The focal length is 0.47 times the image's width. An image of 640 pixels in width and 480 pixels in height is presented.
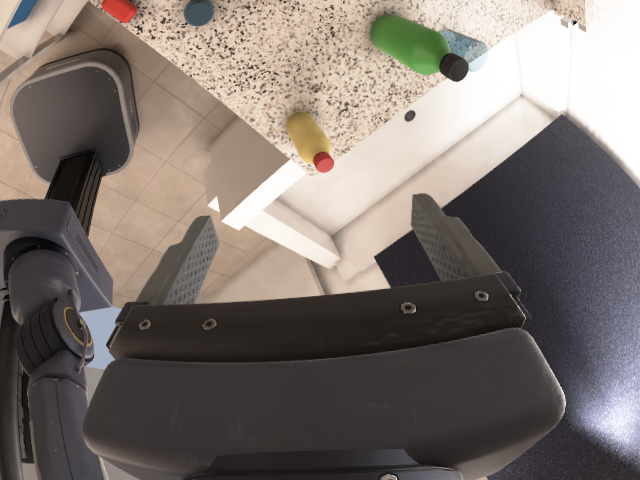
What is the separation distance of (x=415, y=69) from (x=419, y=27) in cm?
6.3

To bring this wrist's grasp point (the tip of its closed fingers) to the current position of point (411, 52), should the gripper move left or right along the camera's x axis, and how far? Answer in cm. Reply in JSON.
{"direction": "right", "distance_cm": 12.5}

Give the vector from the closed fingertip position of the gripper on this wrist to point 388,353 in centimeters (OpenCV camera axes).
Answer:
(1.9, 3.6, -10.3)

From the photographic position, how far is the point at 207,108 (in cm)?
119.1

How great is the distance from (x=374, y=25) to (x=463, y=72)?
17.4 centimetres

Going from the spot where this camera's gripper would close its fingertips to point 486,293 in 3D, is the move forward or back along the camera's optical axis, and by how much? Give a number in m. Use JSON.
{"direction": "back", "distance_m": 0.093}

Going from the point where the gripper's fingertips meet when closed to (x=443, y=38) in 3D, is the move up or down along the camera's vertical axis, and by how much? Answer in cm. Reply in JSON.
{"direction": "up", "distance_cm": 26.0}

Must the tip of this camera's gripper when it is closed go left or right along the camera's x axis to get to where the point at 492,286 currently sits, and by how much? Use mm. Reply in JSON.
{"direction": "right", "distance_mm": 52}

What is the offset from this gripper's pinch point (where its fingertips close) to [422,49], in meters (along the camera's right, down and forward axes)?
(0.138, -0.236, 0.157)

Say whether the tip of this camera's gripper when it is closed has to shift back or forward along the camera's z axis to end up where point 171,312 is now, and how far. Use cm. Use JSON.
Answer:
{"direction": "back", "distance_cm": 8.7}

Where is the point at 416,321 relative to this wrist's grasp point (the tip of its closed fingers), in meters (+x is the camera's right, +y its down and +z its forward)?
(0.027, 0.031, -0.097)

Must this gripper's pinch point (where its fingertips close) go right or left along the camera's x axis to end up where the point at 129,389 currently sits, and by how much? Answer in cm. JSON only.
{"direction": "left", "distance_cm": 3.9}

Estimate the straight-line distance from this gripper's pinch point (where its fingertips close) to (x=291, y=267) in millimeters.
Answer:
1815

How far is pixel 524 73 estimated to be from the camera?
1.29 m

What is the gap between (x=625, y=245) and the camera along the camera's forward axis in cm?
86.6

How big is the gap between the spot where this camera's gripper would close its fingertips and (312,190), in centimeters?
141.8

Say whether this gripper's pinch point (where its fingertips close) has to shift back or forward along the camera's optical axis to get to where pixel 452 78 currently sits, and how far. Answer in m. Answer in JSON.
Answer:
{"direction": "forward", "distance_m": 0.149}

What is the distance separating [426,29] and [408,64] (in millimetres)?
59

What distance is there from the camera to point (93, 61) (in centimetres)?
64.5

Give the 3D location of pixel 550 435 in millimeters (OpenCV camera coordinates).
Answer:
(977, 829, 810)
